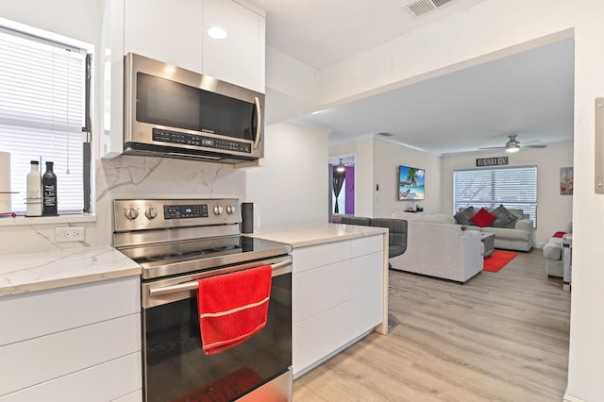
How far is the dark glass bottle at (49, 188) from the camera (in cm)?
158.4
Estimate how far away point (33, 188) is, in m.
1.537
